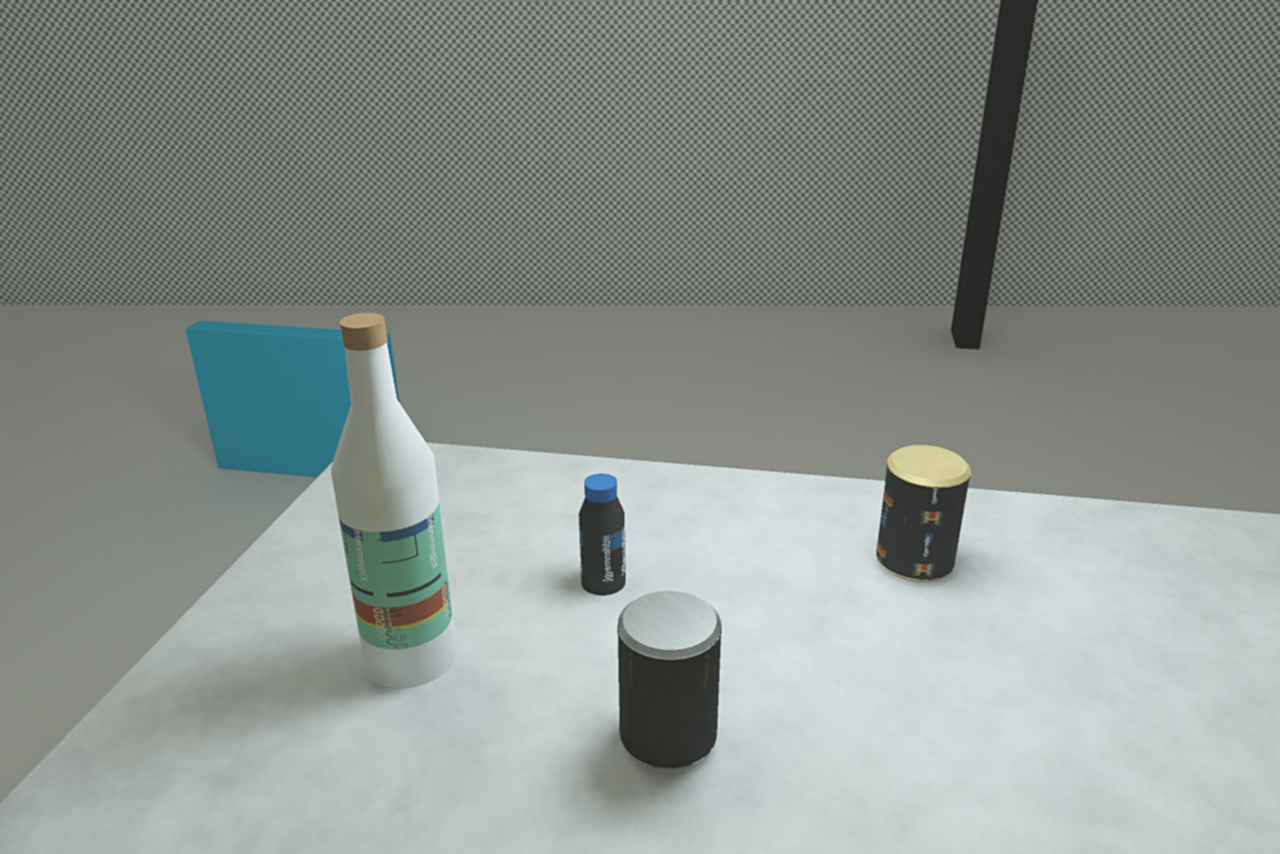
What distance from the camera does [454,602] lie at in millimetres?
869

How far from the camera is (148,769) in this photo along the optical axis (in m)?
0.694

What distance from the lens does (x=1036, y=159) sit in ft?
10.760

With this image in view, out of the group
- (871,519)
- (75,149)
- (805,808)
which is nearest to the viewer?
(805,808)

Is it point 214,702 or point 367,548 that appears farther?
point 214,702

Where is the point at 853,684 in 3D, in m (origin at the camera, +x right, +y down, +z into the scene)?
(0.173, 0.208, 0.770)

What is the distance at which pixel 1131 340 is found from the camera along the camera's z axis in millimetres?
3207

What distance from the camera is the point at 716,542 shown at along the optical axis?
3.131 feet

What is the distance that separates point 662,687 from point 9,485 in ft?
7.704

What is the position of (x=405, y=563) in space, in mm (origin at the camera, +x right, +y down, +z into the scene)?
(-177, 103, 718)

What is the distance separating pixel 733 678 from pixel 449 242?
2.917 meters

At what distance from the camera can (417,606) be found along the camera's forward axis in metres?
0.739

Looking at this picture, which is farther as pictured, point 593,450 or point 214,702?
point 593,450

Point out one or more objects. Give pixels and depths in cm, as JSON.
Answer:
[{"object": "can", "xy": [922, 512], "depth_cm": 85.6}]

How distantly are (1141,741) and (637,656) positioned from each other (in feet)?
1.282

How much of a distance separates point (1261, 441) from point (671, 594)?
2.480m

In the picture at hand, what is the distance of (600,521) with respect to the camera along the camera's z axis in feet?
2.763

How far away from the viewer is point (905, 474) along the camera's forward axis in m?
0.855
